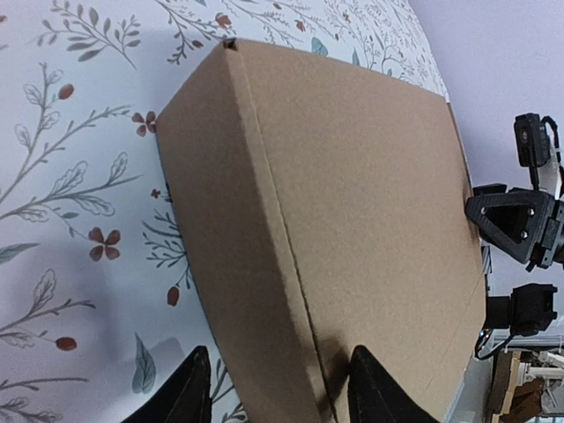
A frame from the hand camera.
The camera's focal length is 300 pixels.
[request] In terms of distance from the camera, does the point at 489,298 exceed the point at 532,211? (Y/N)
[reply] Y
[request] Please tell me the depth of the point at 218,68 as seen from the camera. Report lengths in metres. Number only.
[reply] 0.085
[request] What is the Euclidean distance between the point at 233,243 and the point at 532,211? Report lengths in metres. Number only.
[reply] 0.259
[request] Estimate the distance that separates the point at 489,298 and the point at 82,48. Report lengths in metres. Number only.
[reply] 0.634
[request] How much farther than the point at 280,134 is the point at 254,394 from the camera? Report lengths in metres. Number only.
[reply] 0.023
